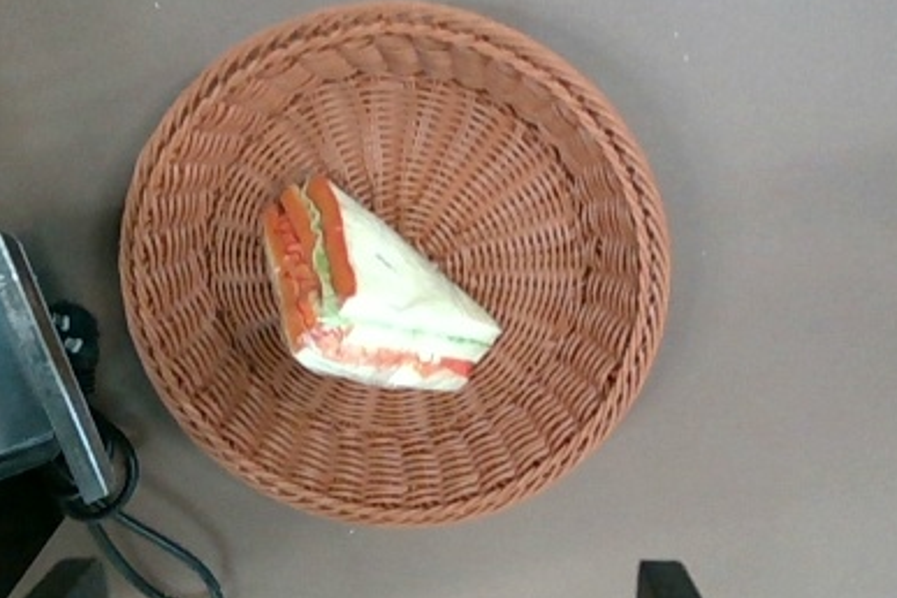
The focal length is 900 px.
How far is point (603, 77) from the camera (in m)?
0.51
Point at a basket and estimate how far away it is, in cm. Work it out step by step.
Pixel: (432, 112)
Edges: (121, 264), (668, 264)
Size in pixels = 668 - 121 = 547 px
Real size ≈ 29.3 cm
Distance from the camera = focal length · real size / size in pixels = 900 · 29.3 / 547 = 48.2 cm
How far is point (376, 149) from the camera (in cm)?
50.7
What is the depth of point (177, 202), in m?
0.48
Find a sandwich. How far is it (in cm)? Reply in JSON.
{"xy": [372, 314], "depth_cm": 41.8}
